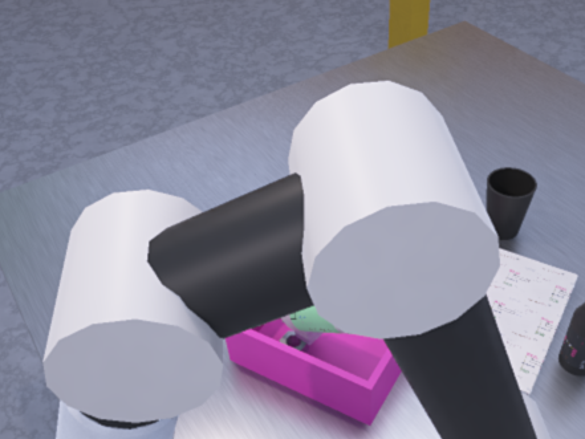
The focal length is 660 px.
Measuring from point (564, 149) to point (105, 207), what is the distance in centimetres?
94.6

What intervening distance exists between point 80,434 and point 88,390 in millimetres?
68

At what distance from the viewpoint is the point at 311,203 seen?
0.964 feet

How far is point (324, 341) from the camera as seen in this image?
2.754ft

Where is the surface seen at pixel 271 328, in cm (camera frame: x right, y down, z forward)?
(-2.8, 14.4, 86.2)

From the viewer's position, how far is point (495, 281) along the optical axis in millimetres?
874

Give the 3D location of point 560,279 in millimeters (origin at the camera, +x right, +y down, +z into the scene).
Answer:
(364, 81, 868)

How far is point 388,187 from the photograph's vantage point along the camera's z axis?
0.872ft

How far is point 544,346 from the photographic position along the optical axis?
0.788 metres

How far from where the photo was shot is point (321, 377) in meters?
0.736

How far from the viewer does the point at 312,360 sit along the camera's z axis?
2.401 feet

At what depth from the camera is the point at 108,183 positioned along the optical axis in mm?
1125

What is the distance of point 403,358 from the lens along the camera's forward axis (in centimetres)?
36.8

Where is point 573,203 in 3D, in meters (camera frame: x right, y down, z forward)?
(0.440, -0.025, 1.006)

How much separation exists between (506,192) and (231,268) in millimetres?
741

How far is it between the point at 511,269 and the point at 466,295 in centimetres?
63.1
